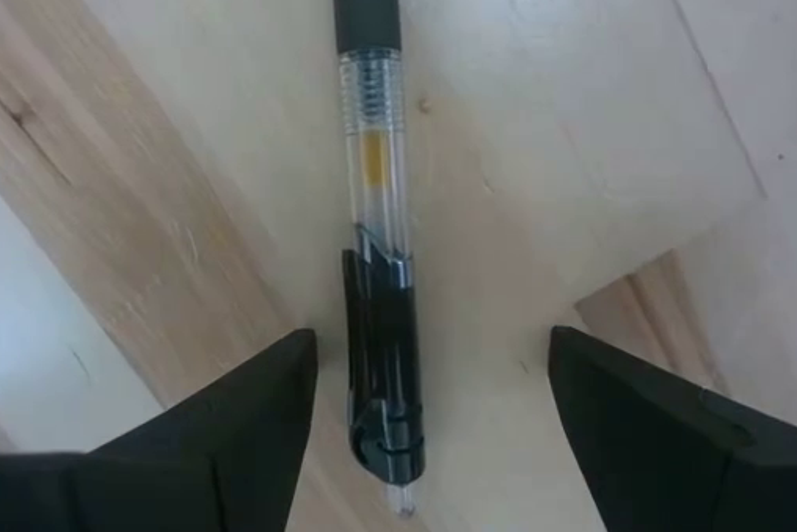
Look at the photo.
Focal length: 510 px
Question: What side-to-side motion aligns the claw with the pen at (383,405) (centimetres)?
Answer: left by 1.0 centimetres

